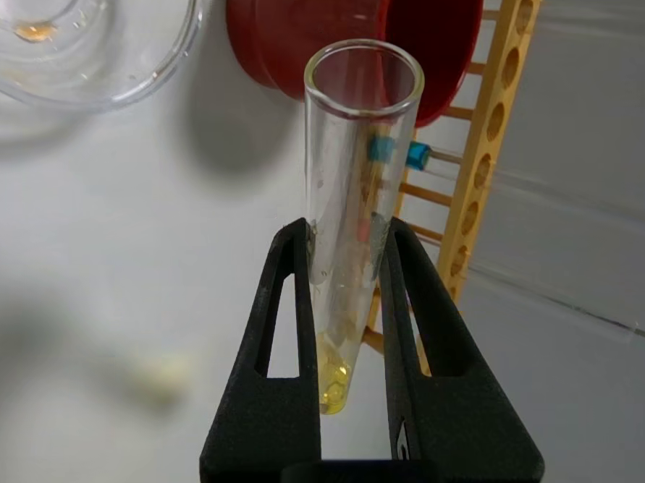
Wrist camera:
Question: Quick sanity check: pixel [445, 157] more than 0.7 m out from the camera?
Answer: No

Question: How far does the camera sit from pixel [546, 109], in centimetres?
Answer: 45.2 cm

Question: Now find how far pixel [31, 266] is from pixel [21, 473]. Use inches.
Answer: 3.9 in

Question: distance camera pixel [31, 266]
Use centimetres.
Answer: 17.9 cm

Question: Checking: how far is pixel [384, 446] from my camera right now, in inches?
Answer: 23.6 in

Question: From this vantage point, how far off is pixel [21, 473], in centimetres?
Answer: 20.2 cm

